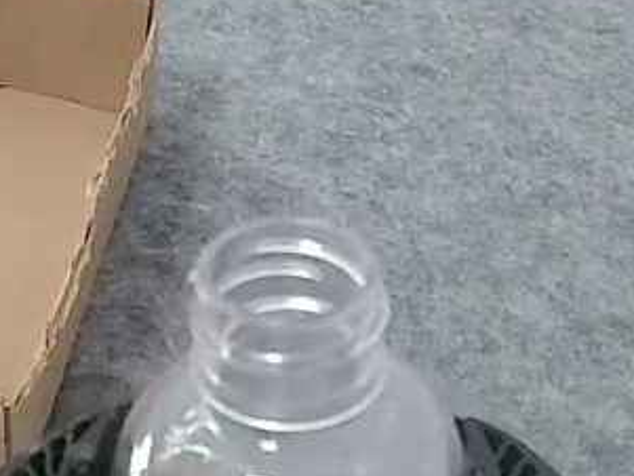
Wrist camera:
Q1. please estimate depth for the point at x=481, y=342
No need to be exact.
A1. Roughly 31 cm.

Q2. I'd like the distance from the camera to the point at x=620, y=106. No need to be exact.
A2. Roughly 40 cm.

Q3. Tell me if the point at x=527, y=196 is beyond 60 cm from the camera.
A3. Nope.

